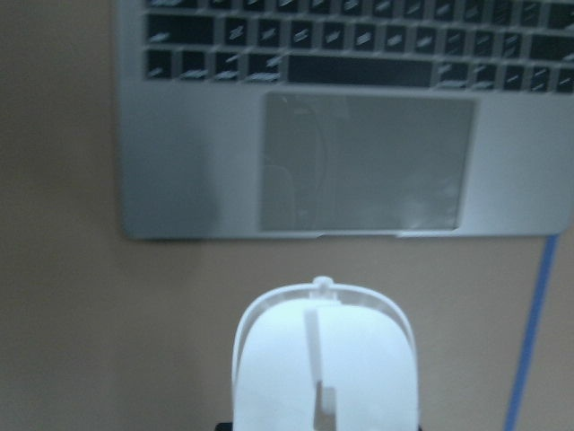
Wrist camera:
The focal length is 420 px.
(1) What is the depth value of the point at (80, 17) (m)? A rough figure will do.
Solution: 0.23 m.
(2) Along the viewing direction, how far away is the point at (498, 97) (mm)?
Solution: 258 mm.
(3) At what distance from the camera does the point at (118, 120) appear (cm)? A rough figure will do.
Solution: 24 cm.
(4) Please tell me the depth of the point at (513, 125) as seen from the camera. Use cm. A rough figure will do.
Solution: 26 cm.
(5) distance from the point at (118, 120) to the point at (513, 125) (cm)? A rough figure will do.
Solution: 24 cm.
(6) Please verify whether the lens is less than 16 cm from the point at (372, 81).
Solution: No.
